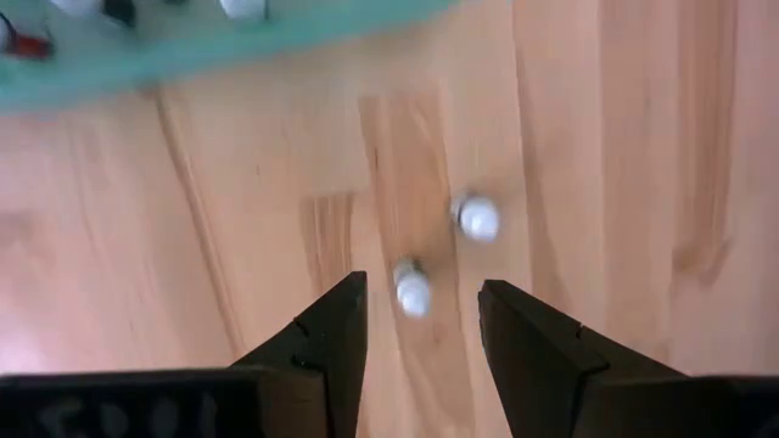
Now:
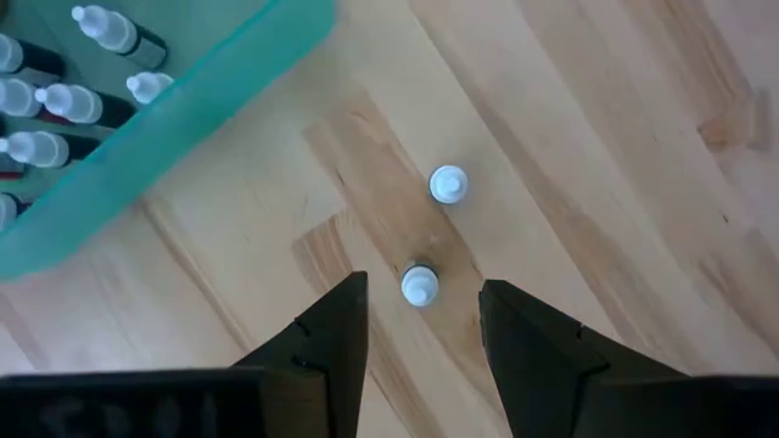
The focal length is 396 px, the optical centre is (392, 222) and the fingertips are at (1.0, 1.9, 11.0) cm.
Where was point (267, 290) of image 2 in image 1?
[258, 233]
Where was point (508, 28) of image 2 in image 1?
[584, 100]
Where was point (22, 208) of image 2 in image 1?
[23, 44]
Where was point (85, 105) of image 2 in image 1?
out of view
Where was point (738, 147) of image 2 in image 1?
[691, 273]
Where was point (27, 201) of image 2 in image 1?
[29, 37]
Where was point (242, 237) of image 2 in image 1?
[254, 173]
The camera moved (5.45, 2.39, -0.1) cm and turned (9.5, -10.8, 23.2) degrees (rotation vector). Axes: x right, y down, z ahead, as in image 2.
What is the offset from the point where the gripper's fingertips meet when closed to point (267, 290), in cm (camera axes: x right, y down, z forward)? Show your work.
In image 1: (258, 233)
Lens distortion: small
With the camera's turn undone = (258, 233) rotated by (-9.5, 10.8, -23.2) degrees = (361, 333)
Shift in x = 361 - 267 = 94 px
Pixels from centre = 361 - 392 = -31 px
Depth = (focal length × move right - pixels from centre × move ahead) / shift = (396 × 5.45 - (-31) × (-0.1)) / 94 = (2158.2 - 3.1) / 94 = 2155.1 / 94 = 22.9 cm
Right of the camera = (x - centre x) × depth / focal length = (267 - 392) × 22.9 / 396 = -7.2 cm
Down from the camera = (y - centre y) × depth / focal length = (290 - 222) × 22.9 / 396 = 3.9 cm
From the fingertips = (right, down, depth) - fingertips = (-7.2, 3.9, 22.9) - (1.0, 1.9, 11.0) = (-8.2, 2.0, 11.9) cm
Between the fingers? no
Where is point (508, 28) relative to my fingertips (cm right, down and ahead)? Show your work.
In image 1: (584, 100)
Lens distortion: small
With the camera's turn undone = (584, 100) rotated by (-9.5, 10.8, -23.2) degrees = (614, 76)
Shift in x = 614 - 508 = 106 px
Pixels from centre = 614 - 392 = 222 px
Depth = (focal length × move right - pixels from centre × move ahead) / shift = (396 × 5.45 - 222 × (-0.1)) / 106 = (2158.2 - (-22.2)) / 106 = 2180.4 / 106 = 20.6 cm
Right of the camera = (x - centre x) × depth / focal length = (508 - 392) × 20.6 / 396 = 6.0 cm
Down from the camera = (y - centre y) × depth / focal length = (28 - 222) × 20.6 / 396 = -10.1 cm
From the fingertips = (right, down, depth) - fingertips = (6.0, -10.1, 20.6) - (1.0, 1.9, 11.0) = (5.0, -12.0, 9.6) cm
Between the fingers? no
